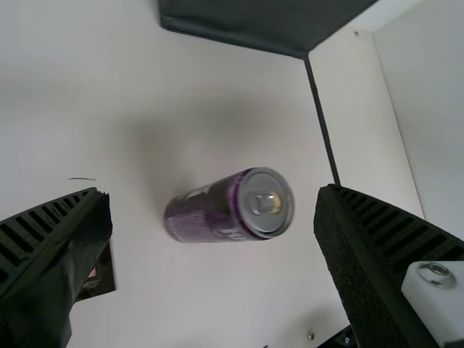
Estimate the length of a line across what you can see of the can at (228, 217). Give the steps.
Real size ≈ 5.3 cm
Edge pixels: (227, 176), (230, 241)
Size in pixels = √((230 - 227)² + (241 - 176)²) = 65 px
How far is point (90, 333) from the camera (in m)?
0.26
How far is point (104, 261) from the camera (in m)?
0.28
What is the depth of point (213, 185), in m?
0.24
